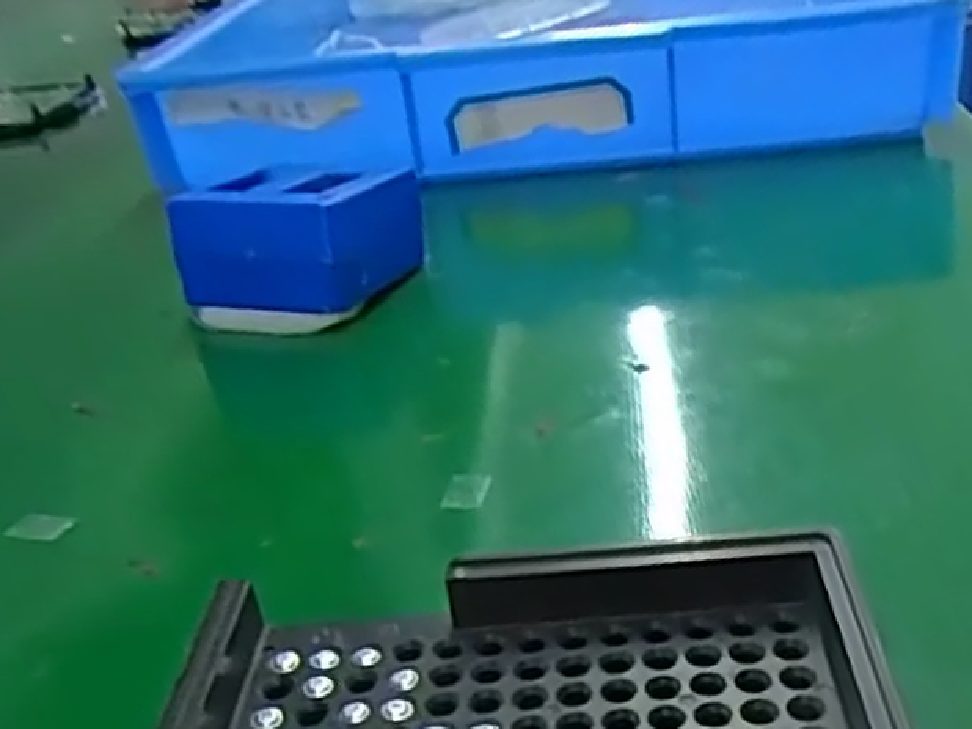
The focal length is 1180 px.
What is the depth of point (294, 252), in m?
0.308
